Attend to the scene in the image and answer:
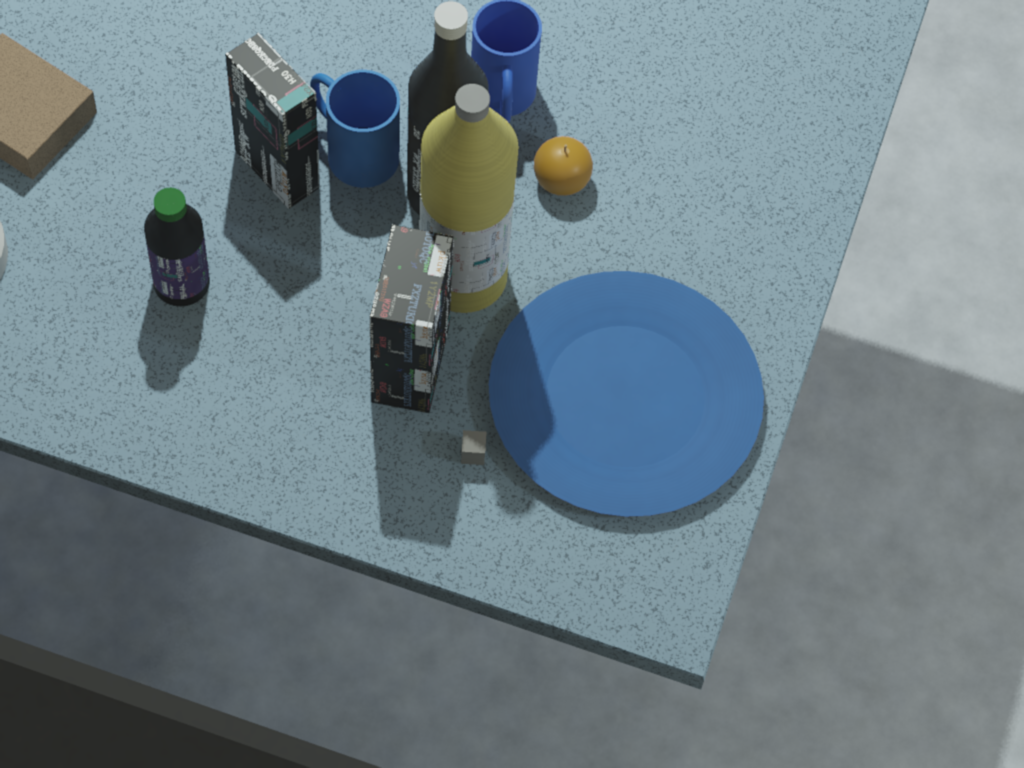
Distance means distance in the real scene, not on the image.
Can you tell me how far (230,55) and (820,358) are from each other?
105.4 centimetres

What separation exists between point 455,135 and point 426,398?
281mm

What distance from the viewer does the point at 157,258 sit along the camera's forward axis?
2350 mm

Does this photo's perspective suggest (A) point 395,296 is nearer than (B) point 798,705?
Yes

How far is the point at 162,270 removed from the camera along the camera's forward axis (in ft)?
7.77

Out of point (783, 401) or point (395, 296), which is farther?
point (783, 401)

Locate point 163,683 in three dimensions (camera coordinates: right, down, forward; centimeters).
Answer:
(-40.7, 35.0, 289.5)

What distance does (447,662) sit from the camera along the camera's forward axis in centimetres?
292.2

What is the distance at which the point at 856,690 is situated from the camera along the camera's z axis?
2929 mm

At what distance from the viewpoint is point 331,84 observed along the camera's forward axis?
242.9cm

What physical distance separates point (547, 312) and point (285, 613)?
689mm

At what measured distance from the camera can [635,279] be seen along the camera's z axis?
8.024 feet

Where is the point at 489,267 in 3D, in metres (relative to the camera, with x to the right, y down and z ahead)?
(-0.022, -0.111, 2.370)

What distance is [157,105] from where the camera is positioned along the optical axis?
2531 millimetres

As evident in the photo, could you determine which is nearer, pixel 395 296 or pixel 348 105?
pixel 395 296

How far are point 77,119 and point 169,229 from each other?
24.5cm

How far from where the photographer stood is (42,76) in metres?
2.49
